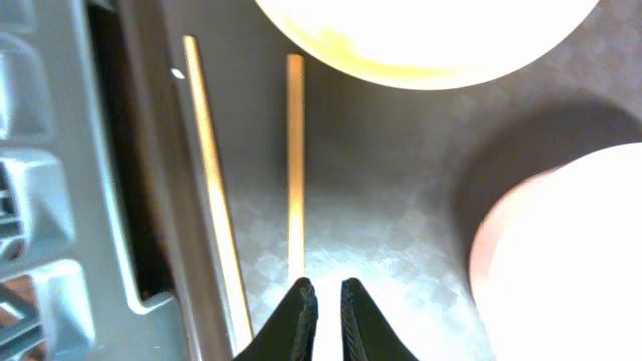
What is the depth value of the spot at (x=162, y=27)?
168 mm
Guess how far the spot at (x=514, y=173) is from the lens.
168 mm
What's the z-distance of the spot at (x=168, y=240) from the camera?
171 mm
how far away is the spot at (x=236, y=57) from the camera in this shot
167 mm
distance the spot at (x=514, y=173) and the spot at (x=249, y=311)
157 mm
